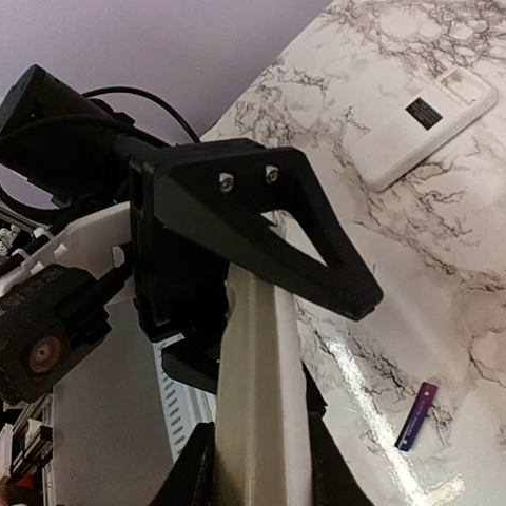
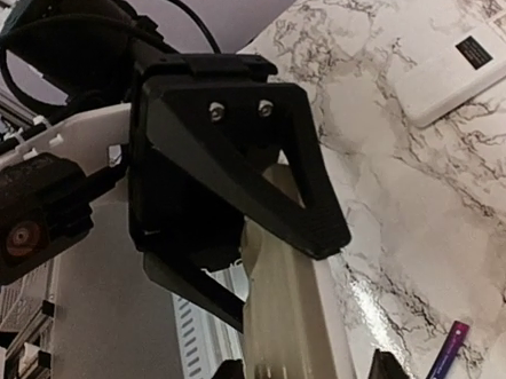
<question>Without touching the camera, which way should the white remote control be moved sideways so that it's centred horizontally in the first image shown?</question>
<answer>left</answer>
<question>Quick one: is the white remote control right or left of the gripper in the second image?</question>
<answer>right</answer>
